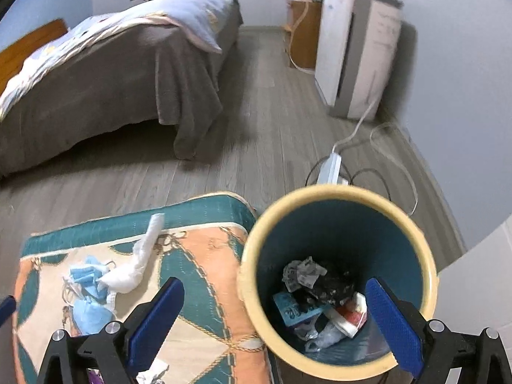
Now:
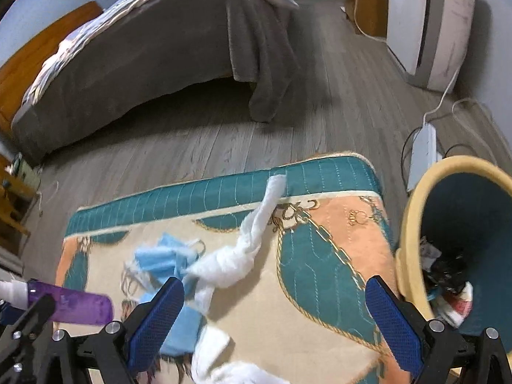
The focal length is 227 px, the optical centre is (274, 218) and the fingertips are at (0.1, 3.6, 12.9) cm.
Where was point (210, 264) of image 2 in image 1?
[113, 276]
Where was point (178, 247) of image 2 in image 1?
[97, 265]
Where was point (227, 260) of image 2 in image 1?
[124, 273]
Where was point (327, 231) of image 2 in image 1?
[192, 254]
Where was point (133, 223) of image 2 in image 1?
[70, 247]
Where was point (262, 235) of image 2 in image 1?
[148, 257]
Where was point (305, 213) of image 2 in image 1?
[178, 241]
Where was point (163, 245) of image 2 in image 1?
[88, 263]
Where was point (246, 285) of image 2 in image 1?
[139, 292]
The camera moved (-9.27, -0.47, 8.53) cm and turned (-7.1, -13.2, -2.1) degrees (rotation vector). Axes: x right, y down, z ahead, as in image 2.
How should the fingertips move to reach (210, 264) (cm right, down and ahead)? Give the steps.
Match in image 1: (113, 276)
Lens distortion: too large to triangulate
Depth ≈ 19.0 cm
Right of the camera ≈ -5.6 cm
Down from the camera ≈ 4.0 cm
Offset = (right, down, depth) − fingertips = (-5.6, 4.0, 19.0) − (0.1, 3.6, 12.9) = (-5.7, 0.4, 6.1) cm
Between the fingers? no
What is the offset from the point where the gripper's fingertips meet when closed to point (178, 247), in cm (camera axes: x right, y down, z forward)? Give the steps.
Match in image 1: (97, 265)
Lens distortion: too large to triangulate
Depth ≈ 21.2 cm
Right of the camera ≈ -9.6 cm
Down from the camera ≈ 2.9 cm
Offset = (right, down, depth) − fingertips = (-9.6, 2.9, 21.2) − (0.1, 3.6, 12.9) = (-9.7, -0.7, 8.3) cm
Between the fingers? no
